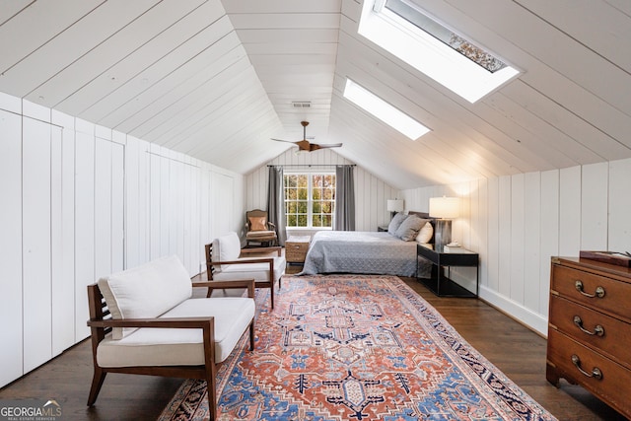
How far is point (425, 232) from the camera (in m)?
4.648
